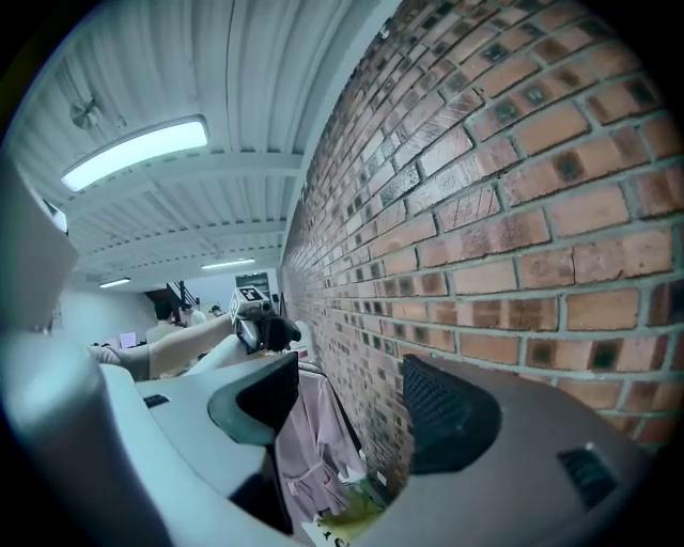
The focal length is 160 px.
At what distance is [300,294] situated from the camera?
1.789 metres

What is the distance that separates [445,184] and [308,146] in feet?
3.663

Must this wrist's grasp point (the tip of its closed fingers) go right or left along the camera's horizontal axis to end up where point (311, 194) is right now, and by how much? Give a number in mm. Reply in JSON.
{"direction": "left", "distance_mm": 220}

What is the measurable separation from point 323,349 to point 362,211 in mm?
1123

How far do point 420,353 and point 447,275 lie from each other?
0.208 meters

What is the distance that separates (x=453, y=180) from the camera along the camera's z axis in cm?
23.5

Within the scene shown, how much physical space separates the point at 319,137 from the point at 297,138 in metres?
0.563

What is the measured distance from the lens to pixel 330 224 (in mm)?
761

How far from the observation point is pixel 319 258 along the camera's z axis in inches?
39.32

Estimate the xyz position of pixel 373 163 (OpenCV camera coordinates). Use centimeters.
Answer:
(8.0, -32.8, 41.7)

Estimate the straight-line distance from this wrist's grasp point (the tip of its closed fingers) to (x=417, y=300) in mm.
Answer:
306

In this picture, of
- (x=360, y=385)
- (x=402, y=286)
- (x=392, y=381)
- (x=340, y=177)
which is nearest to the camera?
(x=402, y=286)

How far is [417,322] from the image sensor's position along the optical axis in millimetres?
363

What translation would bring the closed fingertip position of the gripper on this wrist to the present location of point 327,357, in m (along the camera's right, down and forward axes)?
(-0.137, 0.577, 1.059)

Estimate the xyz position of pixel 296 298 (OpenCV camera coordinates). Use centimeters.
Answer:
(-68.5, 31.7, 216.7)

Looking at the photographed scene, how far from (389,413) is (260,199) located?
239.7cm

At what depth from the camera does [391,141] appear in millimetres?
338

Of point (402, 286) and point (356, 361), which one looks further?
point (356, 361)

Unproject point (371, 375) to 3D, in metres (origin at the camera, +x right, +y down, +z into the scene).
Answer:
(0.101, 0.404, 0.590)

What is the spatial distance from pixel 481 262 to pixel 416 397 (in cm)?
25.6

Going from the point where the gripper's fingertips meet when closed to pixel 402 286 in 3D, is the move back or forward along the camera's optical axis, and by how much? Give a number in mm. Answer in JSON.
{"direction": "forward", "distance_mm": 291}

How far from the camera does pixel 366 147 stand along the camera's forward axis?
1.420 feet

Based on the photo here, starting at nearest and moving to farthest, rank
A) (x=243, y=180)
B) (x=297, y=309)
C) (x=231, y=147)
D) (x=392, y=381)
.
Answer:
(x=392, y=381) < (x=231, y=147) < (x=243, y=180) < (x=297, y=309)

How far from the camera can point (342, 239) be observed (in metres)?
0.668

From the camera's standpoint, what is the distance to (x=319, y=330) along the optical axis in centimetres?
127.2

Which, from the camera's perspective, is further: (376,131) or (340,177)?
(340,177)

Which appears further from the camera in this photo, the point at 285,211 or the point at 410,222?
the point at 285,211
